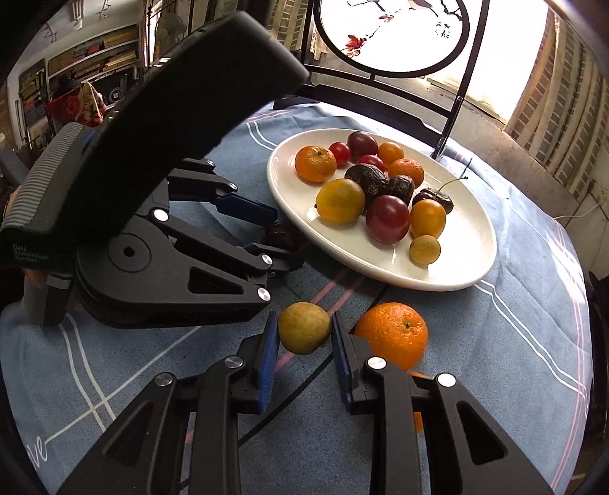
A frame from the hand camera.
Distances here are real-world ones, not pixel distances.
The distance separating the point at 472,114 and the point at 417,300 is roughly 1040mm.
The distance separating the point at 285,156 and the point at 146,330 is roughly 208mm.
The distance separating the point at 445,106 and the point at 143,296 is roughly 1176mm.
